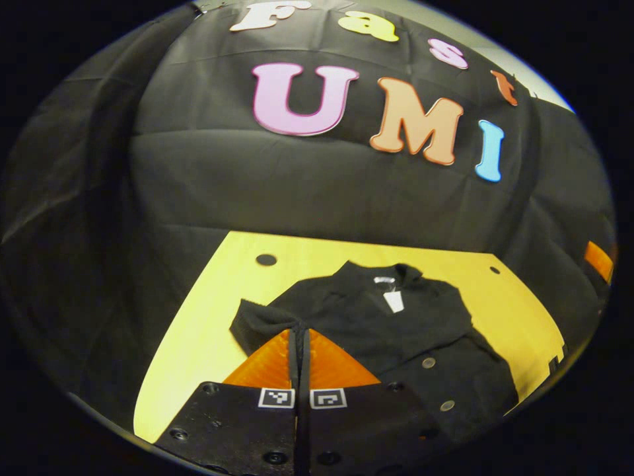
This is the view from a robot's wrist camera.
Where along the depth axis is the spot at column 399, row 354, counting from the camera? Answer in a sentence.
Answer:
The spot at column 399, row 354 sits about 28.1 centimeters away.
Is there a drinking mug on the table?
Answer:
No, there is not.
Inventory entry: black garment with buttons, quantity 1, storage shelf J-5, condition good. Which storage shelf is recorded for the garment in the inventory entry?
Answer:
The recorded storage shelf is J-5.
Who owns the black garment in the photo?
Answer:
The photo cannot show that.
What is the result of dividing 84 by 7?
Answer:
Dividing 84 by 7 gives 12.
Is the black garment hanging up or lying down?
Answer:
The black garment is lying down on the table.
